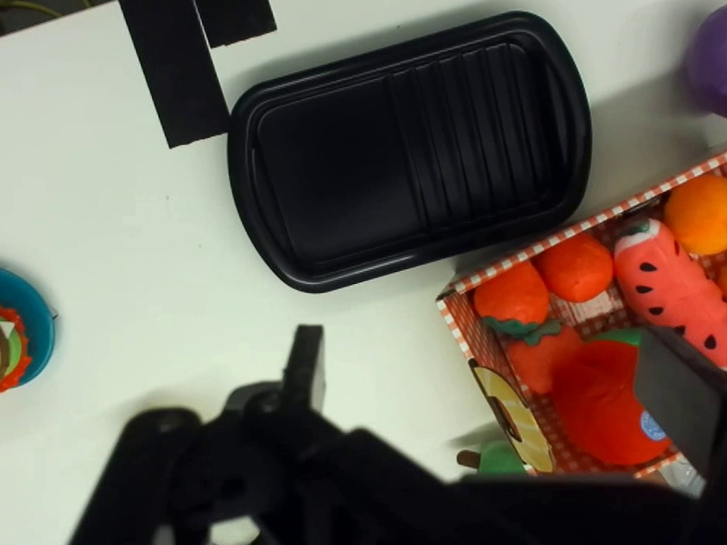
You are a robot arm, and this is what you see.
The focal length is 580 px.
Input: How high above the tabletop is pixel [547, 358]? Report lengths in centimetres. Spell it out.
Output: six centimetres
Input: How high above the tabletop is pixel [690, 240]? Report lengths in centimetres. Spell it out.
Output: four centimetres
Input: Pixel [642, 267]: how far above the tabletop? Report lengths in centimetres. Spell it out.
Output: six centimetres
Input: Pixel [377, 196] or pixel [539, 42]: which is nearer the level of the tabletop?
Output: pixel [377, 196]
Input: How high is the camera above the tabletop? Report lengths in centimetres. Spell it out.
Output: forty-five centimetres
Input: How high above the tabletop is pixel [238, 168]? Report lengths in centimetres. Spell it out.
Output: three centimetres
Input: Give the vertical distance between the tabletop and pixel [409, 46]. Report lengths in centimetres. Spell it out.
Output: two centimetres
